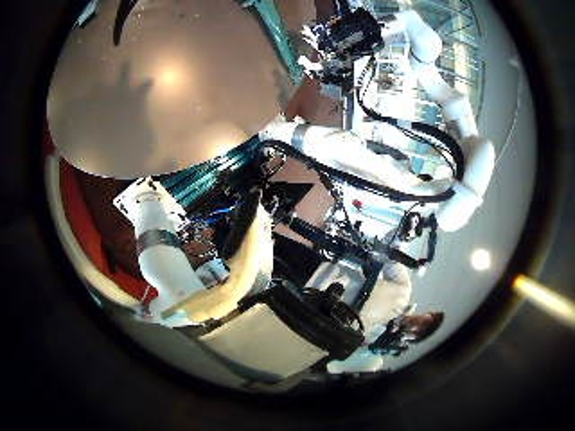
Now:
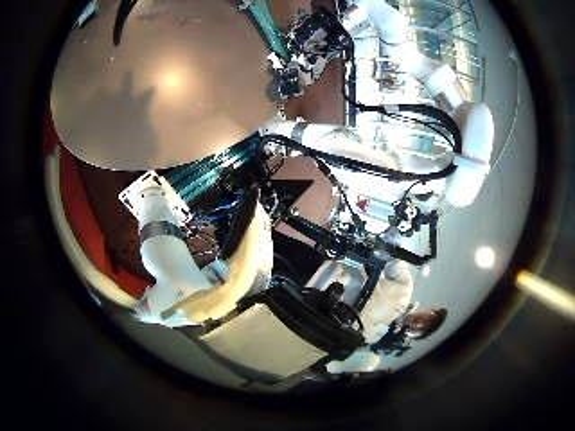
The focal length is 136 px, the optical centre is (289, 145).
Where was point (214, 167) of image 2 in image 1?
[211, 171]
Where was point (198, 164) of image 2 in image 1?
[195, 167]
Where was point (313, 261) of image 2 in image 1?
[311, 262]
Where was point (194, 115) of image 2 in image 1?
[192, 118]
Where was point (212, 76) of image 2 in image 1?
[211, 76]
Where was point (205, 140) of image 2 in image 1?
[203, 144]
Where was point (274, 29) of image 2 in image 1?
[279, 27]
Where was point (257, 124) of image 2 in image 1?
[257, 127]
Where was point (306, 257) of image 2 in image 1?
[304, 258]
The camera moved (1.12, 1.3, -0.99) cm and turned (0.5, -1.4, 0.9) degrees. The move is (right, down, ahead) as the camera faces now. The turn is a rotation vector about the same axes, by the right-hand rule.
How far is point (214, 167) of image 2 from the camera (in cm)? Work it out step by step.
Match in image 1: (211, 171)
Lens distortion: too large to triangulate
Estimated depth ≈ 36.6 cm
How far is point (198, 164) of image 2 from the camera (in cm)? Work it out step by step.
Match in image 1: (195, 167)
Lens distortion: too large to triangulate
Estimated depth ≈ 32.8 cm
